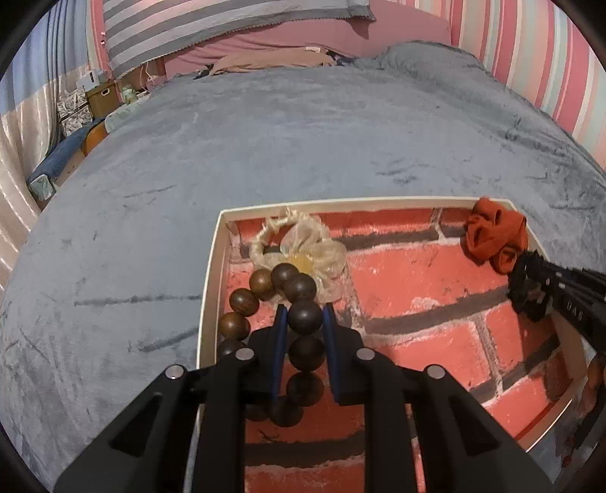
Figure out whether pixel (451, 88) or pixel (285, 117) is nearer the camera.
(1) pixel (285, 117)
(2) pixel (451, 88)
(1)

Is it the case that pixel (441, 137) lies farther from the camera than pixel (408, 86)?
(1) No
(2) Yes
(1)

Estimate depth: pixel (303, 159).
(1) 29.2 centimetres
(2) 19.5 centimetres
(3) 65.6 centimetres
(4) 43.8 centimetres
(1)

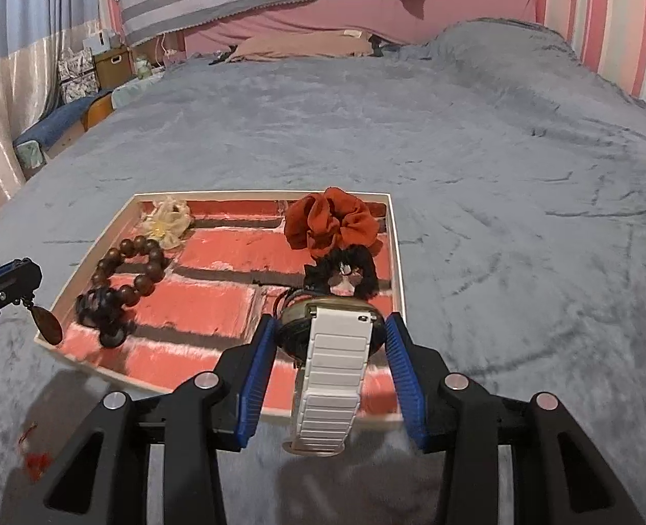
Figure out whether pixel (100, 288) or pixel (407, 199) is nearer the camera.
(1) pixel (407, 199)
(2) pixel (100, 288)
(2)

Is it the case that pixel (300, 64) lies farther from the camera than pixel (83, 114)?
(1) No
(2) Yes
(1)

Estimate depth: pixel (479, 402).
(1) 2.4 centimetres
(2) 6.5 centimetres
(3) 3.9 centimetres
(2)

